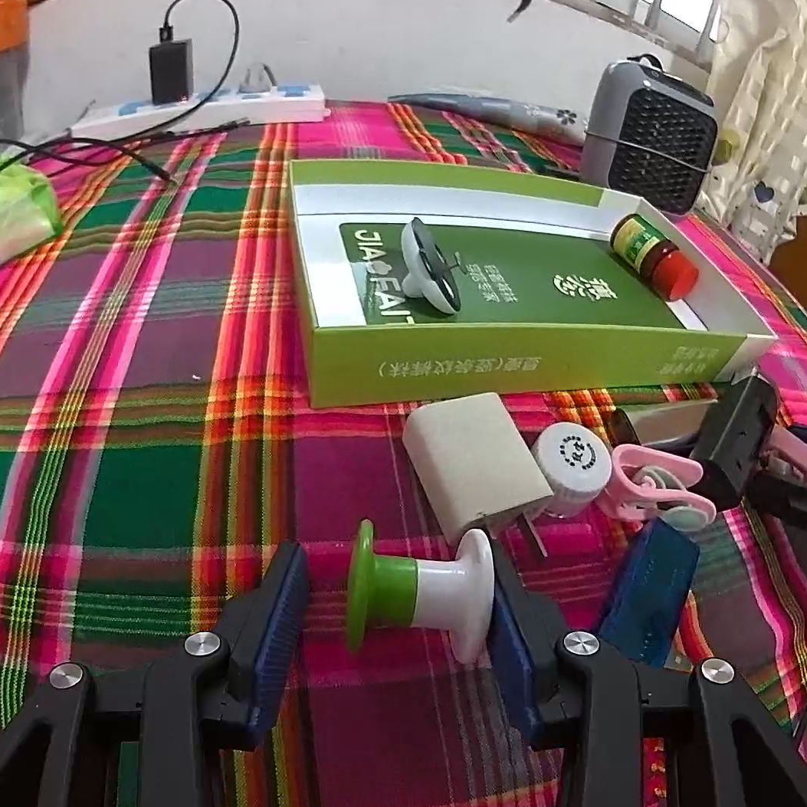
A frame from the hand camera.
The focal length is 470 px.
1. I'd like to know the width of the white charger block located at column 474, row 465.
~34 millimetres
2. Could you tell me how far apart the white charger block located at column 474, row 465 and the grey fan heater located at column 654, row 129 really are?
~325 millimetres
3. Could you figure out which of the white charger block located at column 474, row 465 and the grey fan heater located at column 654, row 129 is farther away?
the grey fan heater
